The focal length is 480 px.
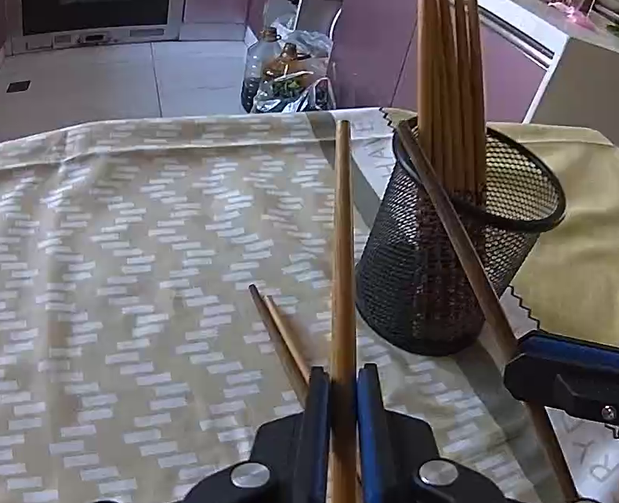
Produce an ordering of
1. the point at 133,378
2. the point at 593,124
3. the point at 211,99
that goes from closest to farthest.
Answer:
the point at 133,378
the point at 593,124
the point at 211,99

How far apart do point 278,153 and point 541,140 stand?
11.94 inches

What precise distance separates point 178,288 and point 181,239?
38 millimetres

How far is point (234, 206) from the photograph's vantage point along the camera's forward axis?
302 millimetres

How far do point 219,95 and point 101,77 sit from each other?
1.797 feet

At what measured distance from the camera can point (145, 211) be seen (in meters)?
0.29

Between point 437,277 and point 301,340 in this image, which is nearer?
point 437,277

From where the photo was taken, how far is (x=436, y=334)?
0.24m

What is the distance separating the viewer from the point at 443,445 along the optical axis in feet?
0.69

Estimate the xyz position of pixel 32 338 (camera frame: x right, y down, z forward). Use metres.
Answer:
(-0.137, 0.042, 0.207)

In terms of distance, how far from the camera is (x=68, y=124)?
1.60m

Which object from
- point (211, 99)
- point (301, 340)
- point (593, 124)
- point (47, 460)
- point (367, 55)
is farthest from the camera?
point (211, 99)

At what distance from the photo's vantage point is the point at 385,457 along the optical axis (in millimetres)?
84

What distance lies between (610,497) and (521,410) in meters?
0.07

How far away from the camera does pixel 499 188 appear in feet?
0.82

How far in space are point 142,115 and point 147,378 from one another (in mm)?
1698

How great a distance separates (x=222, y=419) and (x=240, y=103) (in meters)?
1.83

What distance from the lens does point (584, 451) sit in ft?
0.70

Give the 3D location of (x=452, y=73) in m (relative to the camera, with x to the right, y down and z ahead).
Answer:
(0.071, -0.091, 0.226)

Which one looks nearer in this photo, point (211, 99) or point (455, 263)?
point (455, 263)

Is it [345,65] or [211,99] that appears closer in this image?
[345,65]

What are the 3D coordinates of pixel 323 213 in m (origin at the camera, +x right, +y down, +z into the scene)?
(0.009, -0.025, 0.316)

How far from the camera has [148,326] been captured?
0.753 ft
